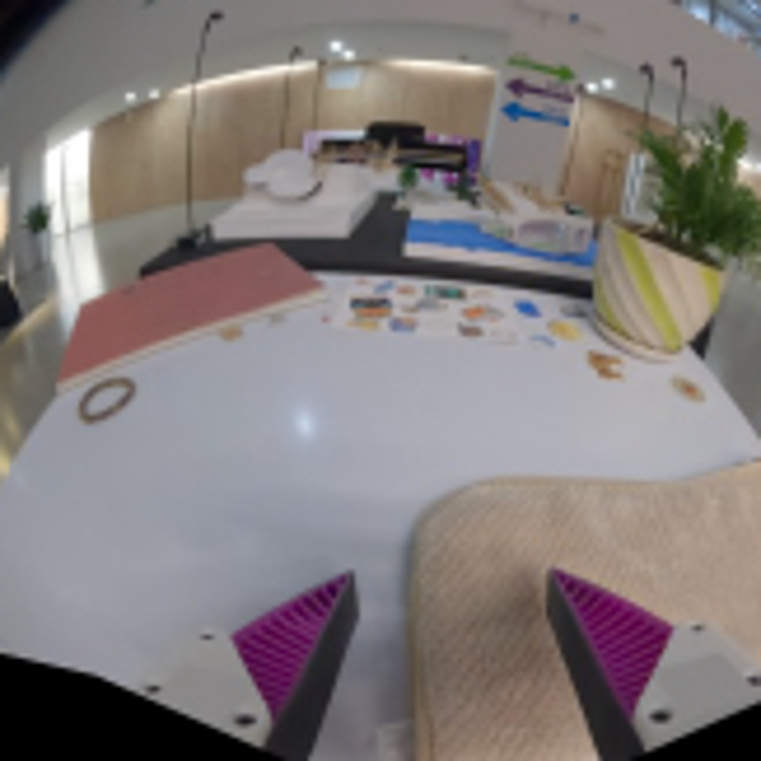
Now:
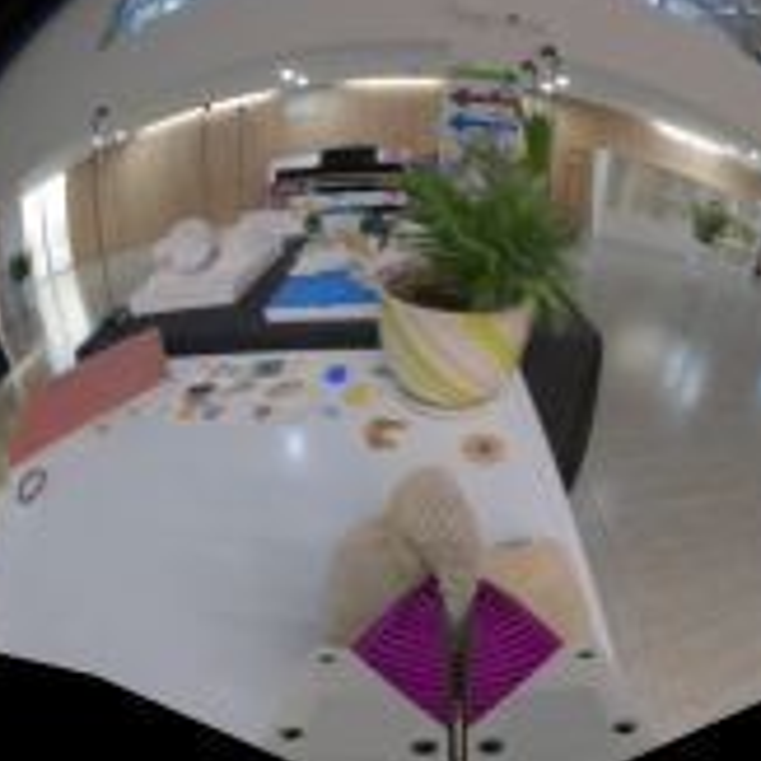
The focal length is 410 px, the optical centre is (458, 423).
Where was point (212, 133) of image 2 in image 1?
[248, 99]
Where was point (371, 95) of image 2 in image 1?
[414, 77]
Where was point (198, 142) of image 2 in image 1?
[233, 107]
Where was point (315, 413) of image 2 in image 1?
[527, 339]
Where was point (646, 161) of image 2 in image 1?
hidden
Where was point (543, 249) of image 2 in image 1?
[754, 230]
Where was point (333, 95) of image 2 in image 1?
[376, 73]
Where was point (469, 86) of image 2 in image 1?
[525, 77]
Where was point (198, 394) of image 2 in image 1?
[369, 307]
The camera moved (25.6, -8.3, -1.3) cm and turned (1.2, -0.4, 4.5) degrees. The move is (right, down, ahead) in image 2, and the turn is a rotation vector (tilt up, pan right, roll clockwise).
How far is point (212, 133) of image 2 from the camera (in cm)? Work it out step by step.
Match in image 1: (248, 99)
Lens distortion: too large to triangulate
Estimated depth ≈ 376.0 cm
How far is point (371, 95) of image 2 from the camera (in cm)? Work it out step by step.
Match in image 1: (414, 77)
Lens distortion: too large to triangulate
Estimated depth ≈ 389.7 cm
